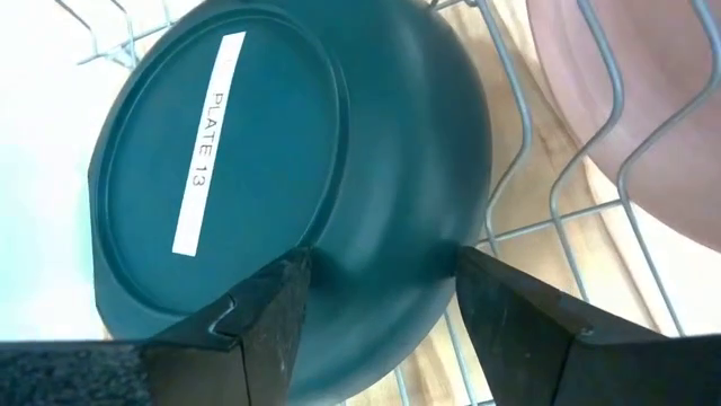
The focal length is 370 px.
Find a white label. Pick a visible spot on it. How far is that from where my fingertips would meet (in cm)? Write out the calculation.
Where the fingertips would meet: pixel (394, 262), depth ≈ 10.9 cm
White label: pixel (192, 214), depth ≈ 13.2 cm
Forward = object depth − fingertip depth = 13.2 − 10.9 = 2.3 cm
Right of the fingertips ≈ -7.1 cm
Down from the fingertips ≈ -1.3 cm
Distance = √(forward² + right² + down²) = √(2.3² + (-7.1)² + (-1.3)²) = 7.6 cm
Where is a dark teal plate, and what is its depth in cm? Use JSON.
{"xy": [311, 144], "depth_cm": 11.4}
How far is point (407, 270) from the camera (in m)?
0.10
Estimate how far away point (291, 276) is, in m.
0.09
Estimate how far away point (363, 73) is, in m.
0.11
